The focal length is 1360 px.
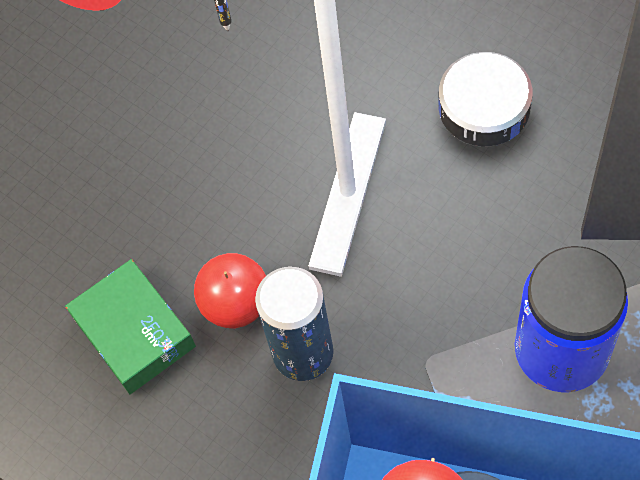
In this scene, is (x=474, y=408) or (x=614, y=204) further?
(x=614, y=204)

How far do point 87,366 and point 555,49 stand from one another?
52.6cm

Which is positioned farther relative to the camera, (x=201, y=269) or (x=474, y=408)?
(x=201, y=269)

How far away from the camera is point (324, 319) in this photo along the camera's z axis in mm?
1082

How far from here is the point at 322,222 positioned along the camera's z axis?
1.215 m

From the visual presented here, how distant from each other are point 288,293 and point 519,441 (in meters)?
0.210

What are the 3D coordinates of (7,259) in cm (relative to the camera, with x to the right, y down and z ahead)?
(-28.5, 1.8, 123.6)

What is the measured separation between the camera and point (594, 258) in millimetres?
1046

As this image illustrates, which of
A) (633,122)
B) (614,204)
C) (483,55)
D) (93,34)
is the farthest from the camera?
(93,34)

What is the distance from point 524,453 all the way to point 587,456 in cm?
5.2

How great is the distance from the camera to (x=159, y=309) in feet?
3.837

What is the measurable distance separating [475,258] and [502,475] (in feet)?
0.650

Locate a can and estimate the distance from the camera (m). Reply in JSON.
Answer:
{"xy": [295, 323], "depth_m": 1.046}

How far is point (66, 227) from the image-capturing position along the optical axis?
1245 mm

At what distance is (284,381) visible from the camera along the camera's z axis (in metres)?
1.168

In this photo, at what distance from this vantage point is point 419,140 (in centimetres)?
125.5

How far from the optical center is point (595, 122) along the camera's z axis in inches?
49.18

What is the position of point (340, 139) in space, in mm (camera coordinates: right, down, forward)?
(17, -83, 1125)
